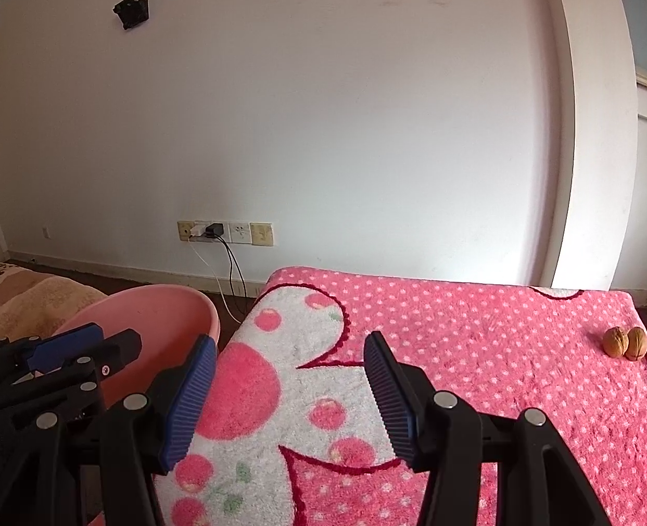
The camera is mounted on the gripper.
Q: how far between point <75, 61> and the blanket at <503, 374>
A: 185.9 cm
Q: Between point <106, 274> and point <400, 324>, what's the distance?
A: 173.7 cm
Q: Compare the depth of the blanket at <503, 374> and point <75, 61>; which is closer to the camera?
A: The blanket at <503, 374>
